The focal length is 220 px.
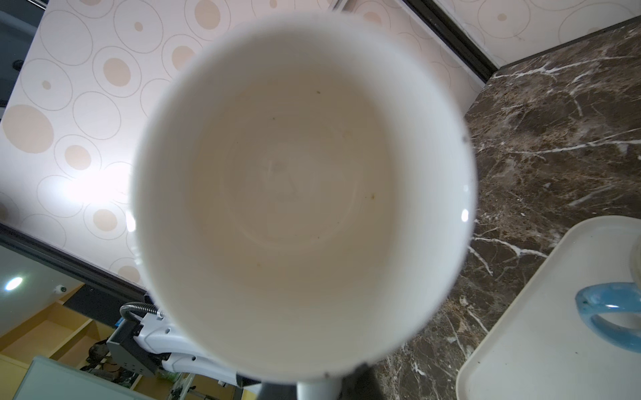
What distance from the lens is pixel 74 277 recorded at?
23.37 inches

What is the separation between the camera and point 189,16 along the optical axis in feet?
1.726

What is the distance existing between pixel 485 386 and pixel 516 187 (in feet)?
0.914

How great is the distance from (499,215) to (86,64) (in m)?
0.915

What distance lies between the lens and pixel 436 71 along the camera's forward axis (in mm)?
622

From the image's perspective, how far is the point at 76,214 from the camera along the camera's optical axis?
0.587 m

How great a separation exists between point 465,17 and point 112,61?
855 mm

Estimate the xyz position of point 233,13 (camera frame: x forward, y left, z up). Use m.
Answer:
(0.534, 0.208, 0.414)

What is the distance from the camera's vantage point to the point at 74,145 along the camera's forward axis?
0.554 meters

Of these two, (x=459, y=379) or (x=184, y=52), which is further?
(x=184, y=52)

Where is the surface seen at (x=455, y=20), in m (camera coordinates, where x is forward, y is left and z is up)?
(0.567, -0.344, 0.423)

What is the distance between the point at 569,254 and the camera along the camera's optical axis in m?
0.264

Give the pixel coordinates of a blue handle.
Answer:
(610, 307)

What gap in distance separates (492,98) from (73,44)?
0.981m

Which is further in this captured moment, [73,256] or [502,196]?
[73,256]

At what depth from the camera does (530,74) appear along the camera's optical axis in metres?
0.466

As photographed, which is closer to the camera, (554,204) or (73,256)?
(554,204)

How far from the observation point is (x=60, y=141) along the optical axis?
0.550 m
